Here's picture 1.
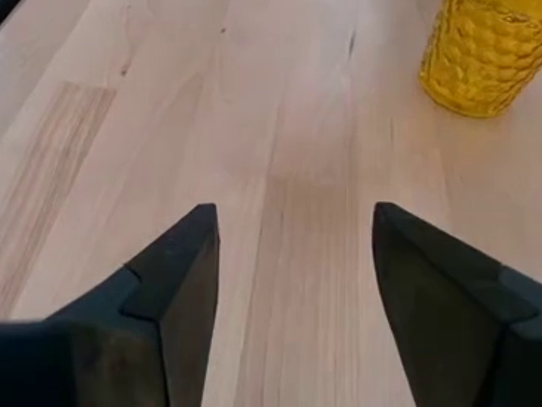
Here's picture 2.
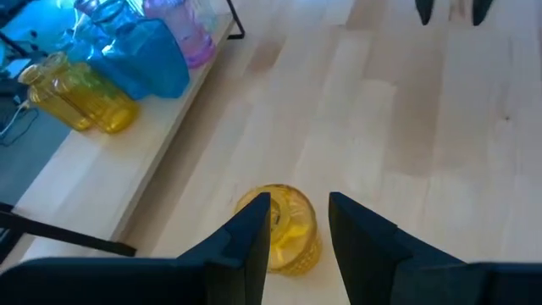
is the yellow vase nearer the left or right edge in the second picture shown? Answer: left
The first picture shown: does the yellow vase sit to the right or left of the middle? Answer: right
